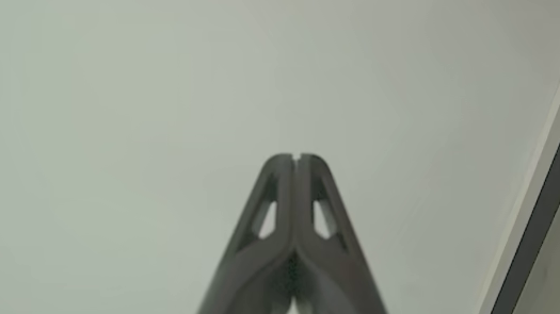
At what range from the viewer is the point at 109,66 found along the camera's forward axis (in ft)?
2.13

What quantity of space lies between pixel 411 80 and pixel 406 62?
26 mm

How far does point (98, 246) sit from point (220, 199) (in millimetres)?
201

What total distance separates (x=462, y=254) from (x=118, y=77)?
1.875 feet

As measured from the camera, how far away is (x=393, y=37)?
63.7cm

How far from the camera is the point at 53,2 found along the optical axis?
61.1 centimetres

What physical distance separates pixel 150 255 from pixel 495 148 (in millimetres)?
528

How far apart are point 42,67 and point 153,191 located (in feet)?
0.71

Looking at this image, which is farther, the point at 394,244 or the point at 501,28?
the point at 394,244

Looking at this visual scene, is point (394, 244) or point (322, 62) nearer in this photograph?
point (322, 62)

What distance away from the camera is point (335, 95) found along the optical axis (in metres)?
0.67

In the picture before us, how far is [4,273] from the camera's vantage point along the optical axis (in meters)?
0.80

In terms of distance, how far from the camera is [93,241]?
77.9cm

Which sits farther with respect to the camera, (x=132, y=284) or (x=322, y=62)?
(x=132, y=284)

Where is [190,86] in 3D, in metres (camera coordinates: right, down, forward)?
(-0.115, -0.090, 0.664)

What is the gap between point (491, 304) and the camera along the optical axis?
853 mm

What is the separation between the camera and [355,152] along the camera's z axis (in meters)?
0.71

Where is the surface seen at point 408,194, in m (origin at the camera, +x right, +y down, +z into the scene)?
(0.184, 0.054, 0.750)

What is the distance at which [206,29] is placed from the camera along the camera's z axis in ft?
2.06

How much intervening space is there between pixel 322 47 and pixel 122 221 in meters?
0.39

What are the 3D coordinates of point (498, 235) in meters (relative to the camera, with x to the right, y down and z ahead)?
(0.337, 0.122, 0.792)
